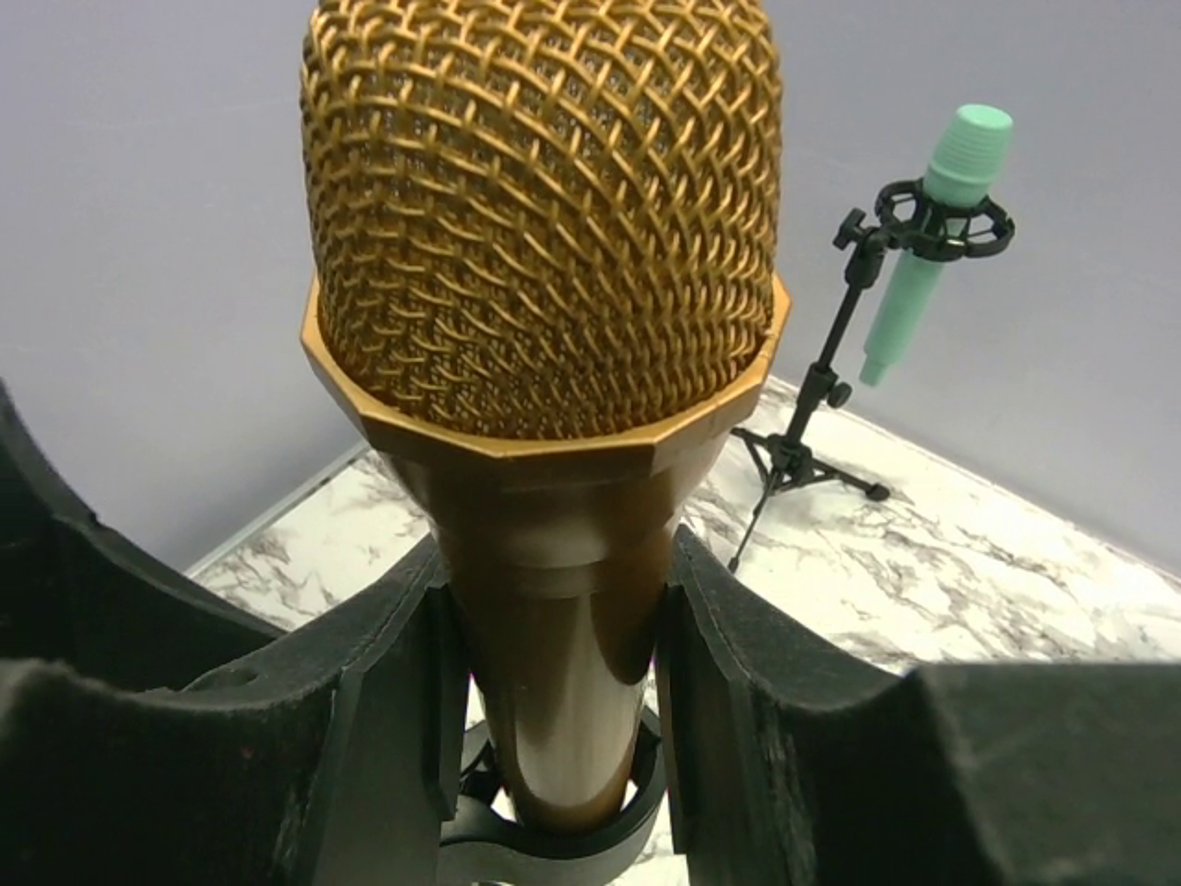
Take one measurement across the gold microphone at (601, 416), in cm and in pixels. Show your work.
Real size ≈ 4.1 cm
Endpoints: (351, 416), (746, 416)
Apparent size = 746 - 351 = 395 px
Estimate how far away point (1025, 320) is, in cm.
62.1
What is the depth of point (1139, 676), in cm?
3.3
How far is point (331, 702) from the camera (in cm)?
6.5
